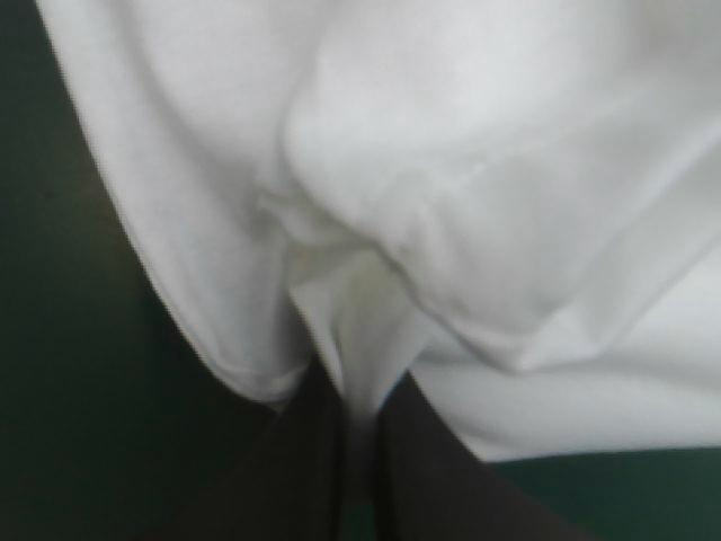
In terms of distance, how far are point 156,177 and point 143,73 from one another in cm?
1.9

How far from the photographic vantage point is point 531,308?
0.113m

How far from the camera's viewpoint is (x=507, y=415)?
0.388 feet

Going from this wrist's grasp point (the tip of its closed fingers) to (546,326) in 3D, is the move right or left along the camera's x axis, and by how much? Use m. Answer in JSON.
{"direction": "right", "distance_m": 0.037}

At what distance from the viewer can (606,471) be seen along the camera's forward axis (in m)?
0.126

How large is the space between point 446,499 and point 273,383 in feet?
0.182

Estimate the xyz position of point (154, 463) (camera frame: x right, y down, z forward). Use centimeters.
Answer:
(-4.5, 4.9, 12.5)

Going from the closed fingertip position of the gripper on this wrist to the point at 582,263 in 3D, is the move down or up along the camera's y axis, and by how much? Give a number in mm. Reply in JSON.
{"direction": "up", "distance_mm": 27}

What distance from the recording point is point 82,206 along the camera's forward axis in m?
0.108

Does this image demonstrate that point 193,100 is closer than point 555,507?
Yes

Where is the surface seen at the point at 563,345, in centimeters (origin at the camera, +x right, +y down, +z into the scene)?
(4.2, 2.1, 11.3)

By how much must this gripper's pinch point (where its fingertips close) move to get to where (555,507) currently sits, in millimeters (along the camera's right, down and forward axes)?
(44, 29, 9)

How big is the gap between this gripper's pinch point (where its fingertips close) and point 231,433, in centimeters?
3.1

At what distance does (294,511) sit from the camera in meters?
0.063

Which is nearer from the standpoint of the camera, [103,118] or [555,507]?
[103,118]

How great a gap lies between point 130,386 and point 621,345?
102 millimetres

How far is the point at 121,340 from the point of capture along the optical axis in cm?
11.6

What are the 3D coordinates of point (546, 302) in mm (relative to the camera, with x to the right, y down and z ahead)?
(39, 12, 113)

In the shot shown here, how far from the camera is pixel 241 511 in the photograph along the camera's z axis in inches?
2.50

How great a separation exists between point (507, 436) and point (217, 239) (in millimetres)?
73

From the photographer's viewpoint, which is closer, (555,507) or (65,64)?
(65,64)

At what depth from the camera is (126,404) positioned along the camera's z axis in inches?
4.73

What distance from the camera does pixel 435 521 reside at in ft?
0.201

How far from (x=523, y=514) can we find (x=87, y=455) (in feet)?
0.330
